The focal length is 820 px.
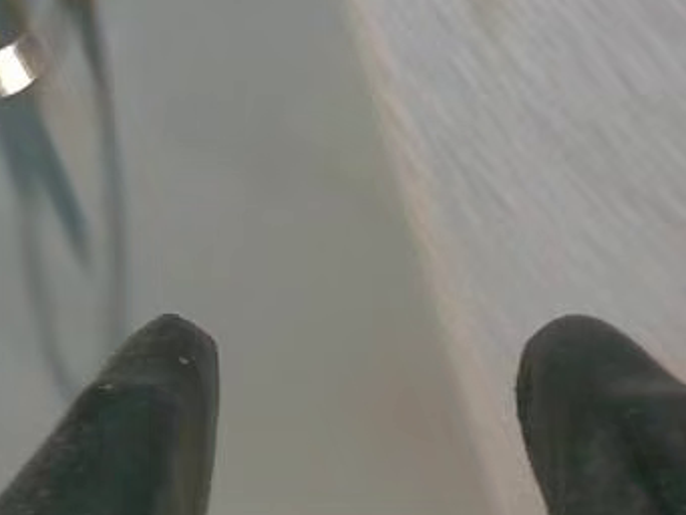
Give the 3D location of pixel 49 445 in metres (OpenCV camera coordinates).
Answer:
(-0.025, 0.016, 0.068)

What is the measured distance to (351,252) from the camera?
0.125 metres

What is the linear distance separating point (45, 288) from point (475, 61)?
9.5 cm

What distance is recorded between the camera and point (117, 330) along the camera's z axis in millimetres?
152

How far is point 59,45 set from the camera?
13.2 centimetres

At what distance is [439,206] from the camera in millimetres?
117

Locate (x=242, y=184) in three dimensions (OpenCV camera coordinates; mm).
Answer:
(-16, -11, 129)

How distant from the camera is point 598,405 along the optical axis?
0.084 metres

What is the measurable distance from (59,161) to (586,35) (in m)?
0.089

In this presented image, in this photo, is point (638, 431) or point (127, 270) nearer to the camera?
point (638, 431)

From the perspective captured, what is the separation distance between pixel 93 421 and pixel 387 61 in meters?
0.065

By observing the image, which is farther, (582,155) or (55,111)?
(55,111)

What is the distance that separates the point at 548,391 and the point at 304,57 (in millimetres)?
56

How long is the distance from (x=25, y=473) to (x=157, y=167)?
7.6 centimetres

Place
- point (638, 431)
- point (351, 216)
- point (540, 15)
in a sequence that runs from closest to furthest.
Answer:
point (638, 431) → point (540, 15) → point (351, 216)

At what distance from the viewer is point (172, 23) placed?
0.403 ft

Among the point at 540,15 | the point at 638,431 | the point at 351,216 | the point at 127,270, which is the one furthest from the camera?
the point at 127,270

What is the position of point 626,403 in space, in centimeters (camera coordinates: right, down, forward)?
(2.8, 1.4, 8.0)

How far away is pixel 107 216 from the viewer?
0.467 ft

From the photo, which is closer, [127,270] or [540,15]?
[540,15]

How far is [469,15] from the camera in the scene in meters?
0.106

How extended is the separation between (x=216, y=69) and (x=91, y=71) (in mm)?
23

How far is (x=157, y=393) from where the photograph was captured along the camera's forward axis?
0.074 metres
